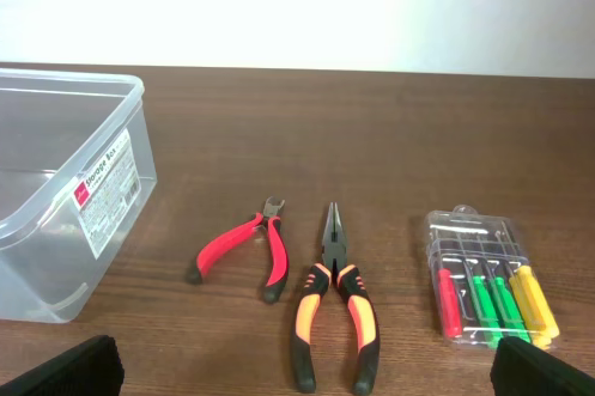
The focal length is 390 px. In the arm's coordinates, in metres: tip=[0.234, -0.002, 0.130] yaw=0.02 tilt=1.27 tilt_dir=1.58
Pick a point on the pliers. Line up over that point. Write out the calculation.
Pliers: at (331, 270)
Spot straight below the gripper: below the picture
Error right in the picture ≈ 0.020 m
Error up in the picture ≈ 0.136 m
Picture right, in the arm's axes = (cos(yaw), sin(yaw)) = (cos(0.02), sin(0.02)) = (1.000, 0.020)
Picture up, in the arm's axes = (-sin(yaw), cos(yaw)) = (-0.020, 1.000)
Move = error right · picture right + error up · picture up = 0.020 · (1.000, 0.020) + 0.136 · (-0.020, 1.000) = (0.017, 0.136) m
New position = tip + move = (0.234, -0.002) + (0.017, 0.136) = (0.251, 0.134) m
Distance to move = √(0.017² + 0.136²) = 0.137 m
Lined up to begin with (within 0.02 m)? 0.137 ≥ 0.02, so no
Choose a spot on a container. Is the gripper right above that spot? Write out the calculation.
Container: at (12, 168)
Spot straight below the gripper: below the picture
Error right in the picture ≈ -0.291 m
Error up in the picture ≈ 0.266 m
Picture right, in the arm's axes = (cos(yaw), sin(yaw)) = (cos(0.02), sin(0.02)) = (1.000, 0.020)
Picture up, in the arm's axes = (-sin(yaw), cos(yaw)) = (-0.020, 1.000)
Move = error right · picture right + error up · picture up = -0.291 · (1.000, 0.020) + 0.266 · (-0.020, 1.000) = (-0.296, 0.260) m
New position = tip + move = (0.234, -0.002) + (-0.296, 0.260) = (-0.062, 0.258) m
Distance to move = √((-0.296)² + 0.260²) = 0.394 m
Lined up (within 0.02 m)? 0.394 ≥ 0.02, so no
